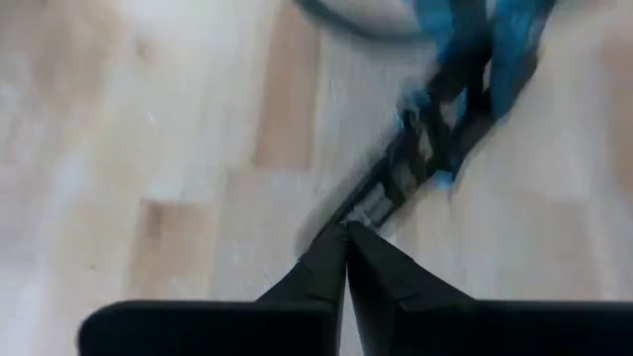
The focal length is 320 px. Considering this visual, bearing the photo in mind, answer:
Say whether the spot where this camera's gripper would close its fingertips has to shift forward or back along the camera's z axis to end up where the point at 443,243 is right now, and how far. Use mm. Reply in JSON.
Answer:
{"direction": "forward", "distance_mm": 40}

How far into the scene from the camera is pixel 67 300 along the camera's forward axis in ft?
0.52

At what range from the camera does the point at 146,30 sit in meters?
0.21

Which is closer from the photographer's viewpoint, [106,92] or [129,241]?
[129,241]

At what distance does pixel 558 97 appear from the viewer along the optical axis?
0.17 metres

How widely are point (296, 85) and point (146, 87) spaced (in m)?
0.09

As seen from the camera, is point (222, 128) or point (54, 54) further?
point (54, 54)

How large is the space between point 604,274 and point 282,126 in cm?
16.7

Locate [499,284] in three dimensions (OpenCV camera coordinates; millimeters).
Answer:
(81, 46, 142)

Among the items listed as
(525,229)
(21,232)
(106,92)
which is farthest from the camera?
(106,92)

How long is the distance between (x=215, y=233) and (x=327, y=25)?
139mm

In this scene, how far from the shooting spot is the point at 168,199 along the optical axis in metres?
0.17

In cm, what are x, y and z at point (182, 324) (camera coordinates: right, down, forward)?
(-1.5, 1.6, 3.5)

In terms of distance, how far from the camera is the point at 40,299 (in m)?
0.16

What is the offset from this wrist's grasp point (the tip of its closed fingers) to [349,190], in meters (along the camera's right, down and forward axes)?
(0.005, -0.014, 0.052)

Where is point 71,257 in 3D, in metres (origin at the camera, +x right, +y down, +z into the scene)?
(-0.130, 0.040, 0.166)

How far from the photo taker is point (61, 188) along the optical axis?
0.18m

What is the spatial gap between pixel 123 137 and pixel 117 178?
2.5cm

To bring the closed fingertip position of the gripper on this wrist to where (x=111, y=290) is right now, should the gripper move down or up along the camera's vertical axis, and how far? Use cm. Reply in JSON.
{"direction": "down", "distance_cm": 3.6}

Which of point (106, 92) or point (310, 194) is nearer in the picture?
point (310, 194)

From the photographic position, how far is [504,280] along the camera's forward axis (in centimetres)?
14.2

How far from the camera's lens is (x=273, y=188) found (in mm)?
167

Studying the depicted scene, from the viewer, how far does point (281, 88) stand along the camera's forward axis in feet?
0.61

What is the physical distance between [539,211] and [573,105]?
62 mm

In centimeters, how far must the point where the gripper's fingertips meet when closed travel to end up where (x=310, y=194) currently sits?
5.7

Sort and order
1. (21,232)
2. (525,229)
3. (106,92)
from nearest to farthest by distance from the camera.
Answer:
(525,229)
(21,232)
(106,92)

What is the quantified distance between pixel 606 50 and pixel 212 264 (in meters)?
0.24
